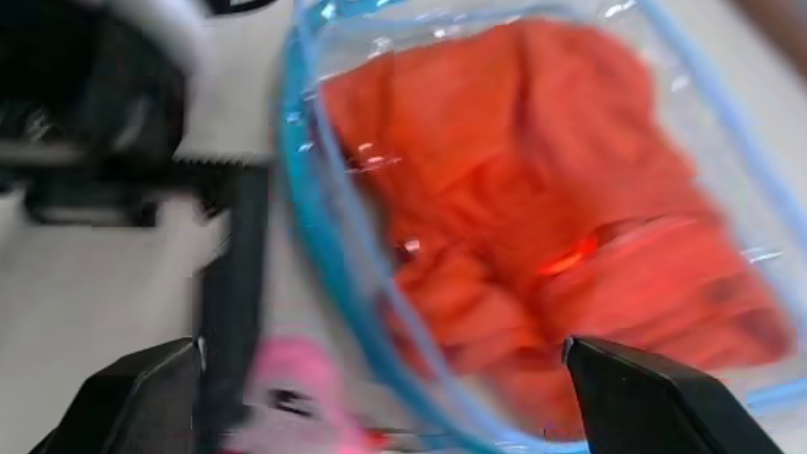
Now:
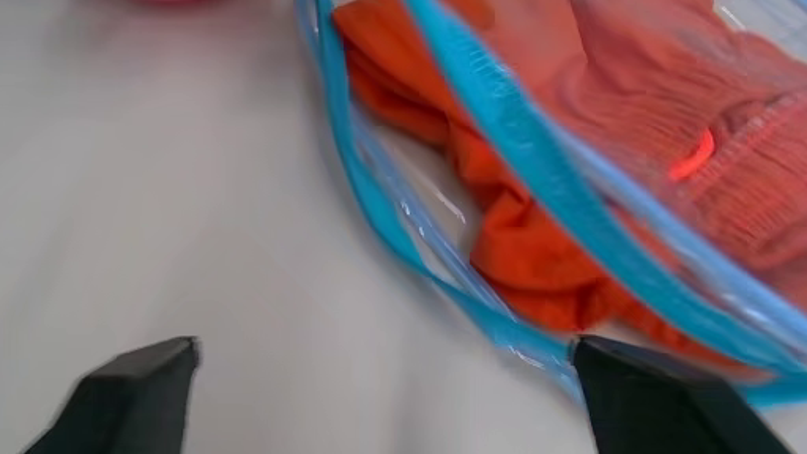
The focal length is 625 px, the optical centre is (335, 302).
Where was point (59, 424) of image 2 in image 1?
on the gripper
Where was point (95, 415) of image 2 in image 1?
on the gripper
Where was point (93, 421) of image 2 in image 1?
on the gripper
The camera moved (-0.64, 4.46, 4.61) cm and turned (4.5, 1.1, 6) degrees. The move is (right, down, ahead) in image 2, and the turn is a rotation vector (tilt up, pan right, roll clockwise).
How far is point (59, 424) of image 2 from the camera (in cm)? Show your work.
Same point in image 1: it moves with the camera, so can't triangulate
Depth ≈ 6.8 cm
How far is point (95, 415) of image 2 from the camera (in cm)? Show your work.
Same point in image 1: it moves with the camera, so can't triangulate
Depth ≈ 6.9 cm
